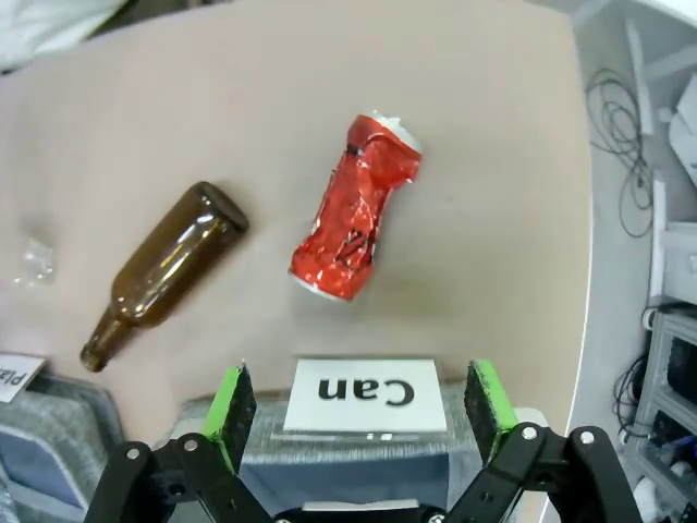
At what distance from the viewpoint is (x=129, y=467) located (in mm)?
80

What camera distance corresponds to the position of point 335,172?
0.905 ft

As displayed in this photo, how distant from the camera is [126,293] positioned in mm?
264

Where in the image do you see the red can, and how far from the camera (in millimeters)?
[356, 207], 262 millimeters

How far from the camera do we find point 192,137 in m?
0.297

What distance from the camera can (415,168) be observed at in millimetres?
267

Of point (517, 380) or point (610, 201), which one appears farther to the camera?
point (610, 201)

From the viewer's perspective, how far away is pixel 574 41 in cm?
27.6

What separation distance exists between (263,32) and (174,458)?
0.315m

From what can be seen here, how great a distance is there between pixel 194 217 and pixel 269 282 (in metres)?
0.084

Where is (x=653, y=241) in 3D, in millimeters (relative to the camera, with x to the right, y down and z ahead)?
(1086, -96, 1109)

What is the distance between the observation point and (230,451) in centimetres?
10.4

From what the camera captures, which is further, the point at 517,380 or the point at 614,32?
the point at 614,32

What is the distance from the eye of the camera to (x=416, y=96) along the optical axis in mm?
290

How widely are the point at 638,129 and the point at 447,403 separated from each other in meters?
1.367

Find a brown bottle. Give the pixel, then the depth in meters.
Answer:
(163,271), 0.262 meters

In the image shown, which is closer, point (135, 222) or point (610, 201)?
point (135, 222)

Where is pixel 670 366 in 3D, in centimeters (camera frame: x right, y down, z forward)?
(113.5, 34.7, 103.2)

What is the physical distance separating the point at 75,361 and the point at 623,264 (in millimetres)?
1471
